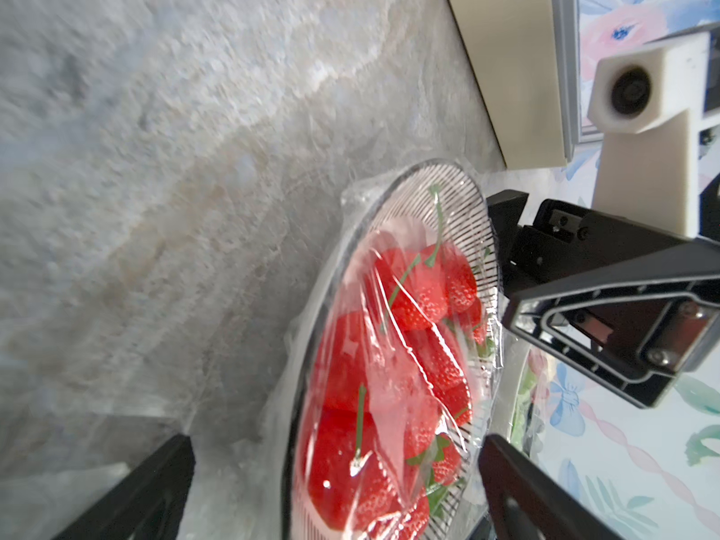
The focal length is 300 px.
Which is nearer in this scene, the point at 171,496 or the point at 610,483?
the point at 171,496

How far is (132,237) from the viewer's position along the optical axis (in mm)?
75

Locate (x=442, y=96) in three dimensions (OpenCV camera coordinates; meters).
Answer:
(0.055, -0.109, 0.210)

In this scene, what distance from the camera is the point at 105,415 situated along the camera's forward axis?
0.072 m

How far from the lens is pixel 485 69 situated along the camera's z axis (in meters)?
0.245

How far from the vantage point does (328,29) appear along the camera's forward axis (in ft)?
0.402

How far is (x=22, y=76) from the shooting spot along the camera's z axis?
5.7 centimetres

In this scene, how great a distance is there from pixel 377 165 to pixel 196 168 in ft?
0.310

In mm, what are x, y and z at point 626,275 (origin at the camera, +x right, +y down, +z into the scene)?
(104, 2, 127)

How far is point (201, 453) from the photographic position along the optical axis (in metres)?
0.094

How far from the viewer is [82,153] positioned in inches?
2.58

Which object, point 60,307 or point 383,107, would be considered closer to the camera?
point 60,307

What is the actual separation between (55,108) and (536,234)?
24.3 centimetres

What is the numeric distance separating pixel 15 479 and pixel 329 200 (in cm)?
11.8

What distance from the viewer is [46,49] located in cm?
5.9

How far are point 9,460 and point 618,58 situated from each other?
25.5 cm

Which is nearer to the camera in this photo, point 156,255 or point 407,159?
point 156,255

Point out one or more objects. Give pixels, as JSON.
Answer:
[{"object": "plastic wrap", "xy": [398, 365]}]
